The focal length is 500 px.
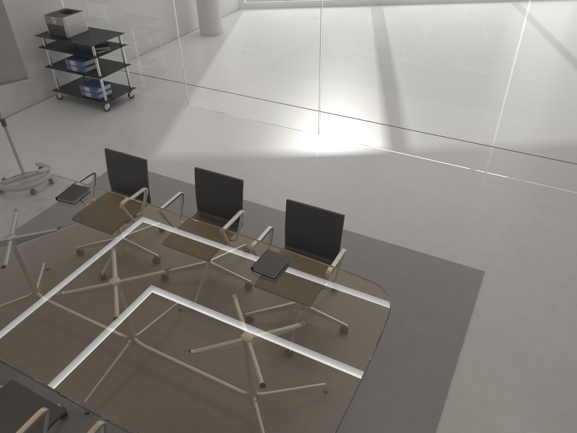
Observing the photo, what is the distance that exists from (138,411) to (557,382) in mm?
2531

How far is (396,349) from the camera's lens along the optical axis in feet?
11.0

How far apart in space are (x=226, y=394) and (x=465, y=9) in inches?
150

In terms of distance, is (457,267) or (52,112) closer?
(457,267)

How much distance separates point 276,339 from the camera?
2.54 meters

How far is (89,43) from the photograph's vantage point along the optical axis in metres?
5.97

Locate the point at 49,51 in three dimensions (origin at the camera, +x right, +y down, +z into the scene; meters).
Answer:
(-3.17, -2.19, 6.63)

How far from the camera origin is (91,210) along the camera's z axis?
3.46 metres

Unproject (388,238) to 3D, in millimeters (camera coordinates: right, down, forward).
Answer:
(860, 187, 4298)

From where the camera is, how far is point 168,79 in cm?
646

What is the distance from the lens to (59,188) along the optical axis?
3685 millimetres

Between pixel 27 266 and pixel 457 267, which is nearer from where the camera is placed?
pixel 27 266

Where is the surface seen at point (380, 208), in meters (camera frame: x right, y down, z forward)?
(0.86, -0.08, 4.65)

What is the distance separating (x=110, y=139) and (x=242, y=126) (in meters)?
1.54

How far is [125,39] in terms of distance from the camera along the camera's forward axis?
6.42m

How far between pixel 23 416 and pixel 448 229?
3.42 meters

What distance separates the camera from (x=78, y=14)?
618 centimetres

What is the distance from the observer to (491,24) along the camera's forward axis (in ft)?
14.3

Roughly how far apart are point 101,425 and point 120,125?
4522 mm

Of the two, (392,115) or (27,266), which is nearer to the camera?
(27,266)

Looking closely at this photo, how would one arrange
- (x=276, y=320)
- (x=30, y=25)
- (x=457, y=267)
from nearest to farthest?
(x=276, y=320) → (x=457, y=267) → (x=30, y=25)

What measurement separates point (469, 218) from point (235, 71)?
124 inches

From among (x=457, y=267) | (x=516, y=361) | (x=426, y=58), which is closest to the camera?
(x=516, y=361)
